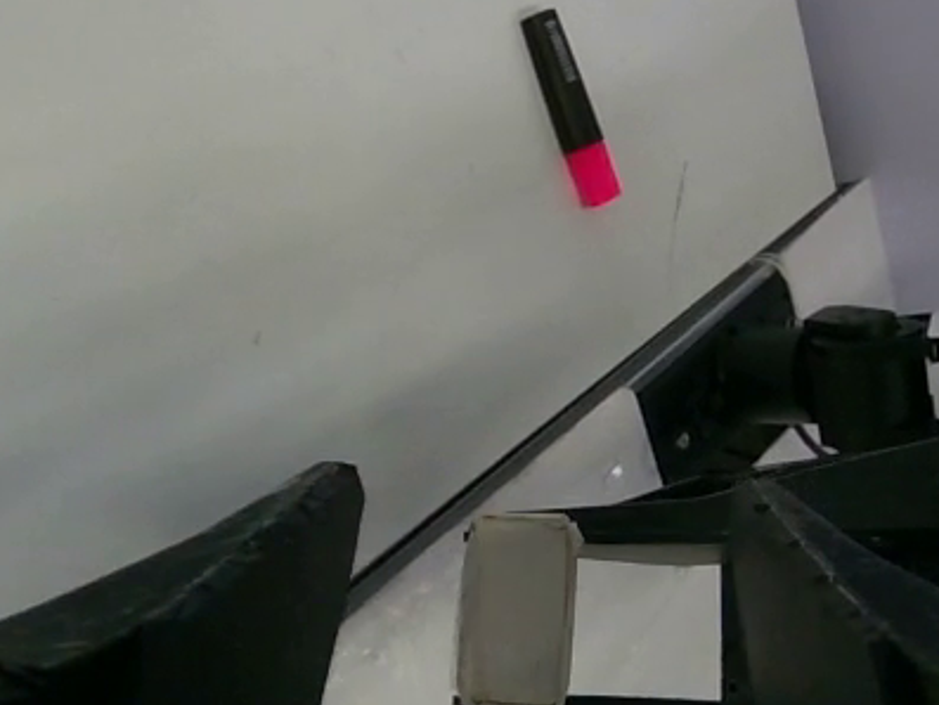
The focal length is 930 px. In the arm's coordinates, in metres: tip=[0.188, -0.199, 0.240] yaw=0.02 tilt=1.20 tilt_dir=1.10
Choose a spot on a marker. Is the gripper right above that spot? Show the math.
Marker: at (568, 105)
Spot straight below the gripper: (6, 469)
Offset right in the image ≈ 0.254 m
Offset up in the image ≈ 0.192 m
Image right, in the arm's axes = (cos(yaw), sin(yaw)) = (cos(0.02), sin(0.02)) = (1.000, 0.020)
Image up, in the arm's axes = (-sin(yaw), cos(yaw)) = (-0.020, 1.000)
Move = offset right × image right + offset up × image up = 0.254 × (1.000, 0.020) + 0.192 × (-0.020, 1.000) = (0.250, 0.197) m
Goal = tip + move = (0.188, -0.199) + (0.250, 0.197) = (0.438, -0.002) m
Distance to move = √(0.250² + 0.197²) = 0.318 m
Lined up (within 0.02 m)? 0.318 ≥ 0.02, so no
